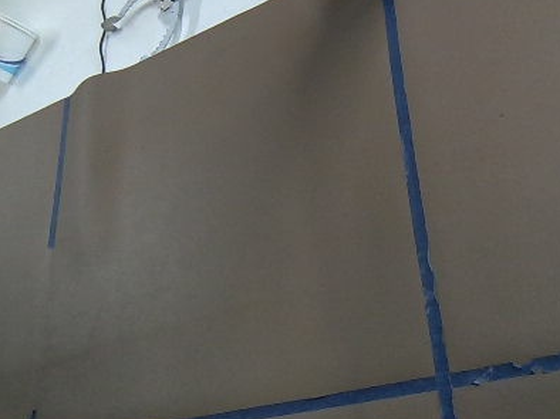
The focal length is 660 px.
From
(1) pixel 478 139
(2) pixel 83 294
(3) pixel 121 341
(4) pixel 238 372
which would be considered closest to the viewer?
(1) pixel 478 139

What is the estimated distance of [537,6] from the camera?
0.50 metres

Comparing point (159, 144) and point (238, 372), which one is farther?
point (159, 144)

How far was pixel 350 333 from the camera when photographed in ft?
1.56

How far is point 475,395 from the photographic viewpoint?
0.41 meters

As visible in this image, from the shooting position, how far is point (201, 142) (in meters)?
0.64

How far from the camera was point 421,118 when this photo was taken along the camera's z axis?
1.696 ft

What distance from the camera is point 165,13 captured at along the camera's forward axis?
0.94 meters

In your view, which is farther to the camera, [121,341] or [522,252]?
[121,341]

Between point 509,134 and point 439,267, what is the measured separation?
4.33 inches

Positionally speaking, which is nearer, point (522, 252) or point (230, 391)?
point (522, 252)

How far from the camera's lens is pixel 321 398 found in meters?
0.47

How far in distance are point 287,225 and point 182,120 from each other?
19.0 cm

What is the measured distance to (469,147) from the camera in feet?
1.59

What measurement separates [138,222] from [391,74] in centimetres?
27.8

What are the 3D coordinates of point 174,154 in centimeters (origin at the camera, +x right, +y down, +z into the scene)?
(-10.3, -5.4, 65.6)

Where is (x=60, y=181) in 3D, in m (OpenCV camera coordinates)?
(-0.240, -0.030, 0.740)

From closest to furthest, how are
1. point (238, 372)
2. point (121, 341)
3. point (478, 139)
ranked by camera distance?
point (478, 139) < point (238, 372) < point (121, 341)

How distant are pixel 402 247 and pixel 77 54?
28.24 inches

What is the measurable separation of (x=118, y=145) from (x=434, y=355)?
421 millimetres

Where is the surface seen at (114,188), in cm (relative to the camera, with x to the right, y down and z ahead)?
(-16.9, -2.1, 68.7)

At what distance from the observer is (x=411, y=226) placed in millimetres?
484

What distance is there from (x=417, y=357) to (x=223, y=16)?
576mm
